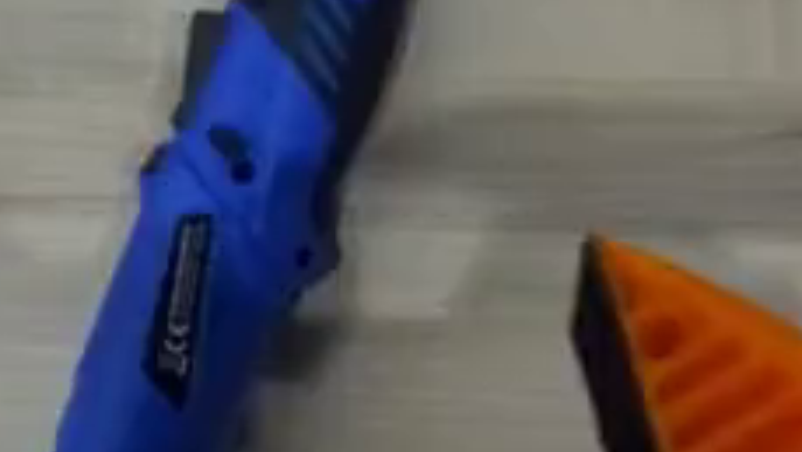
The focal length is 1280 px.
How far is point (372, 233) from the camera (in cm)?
37.4
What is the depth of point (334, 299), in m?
0.38
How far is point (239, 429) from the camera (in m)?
0.35
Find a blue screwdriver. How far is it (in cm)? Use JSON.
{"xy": [288, 54], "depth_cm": 34.0}
